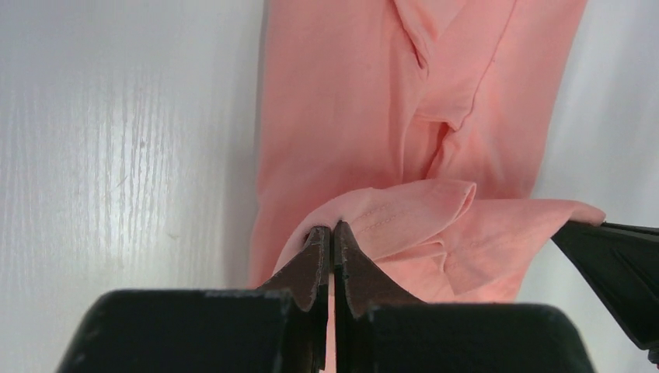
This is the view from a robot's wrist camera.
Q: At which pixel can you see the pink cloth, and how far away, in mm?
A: (403, 217), 169mm
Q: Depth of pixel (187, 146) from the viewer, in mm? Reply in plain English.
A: Measured from the camera, pixel (187, 146) is 186mm away.
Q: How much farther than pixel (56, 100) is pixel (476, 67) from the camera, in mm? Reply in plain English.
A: Depth-wise, pixel (476, 67) exceeds pixel (56, 100) by 67mm.
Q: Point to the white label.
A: I can't find the white label in this picture.
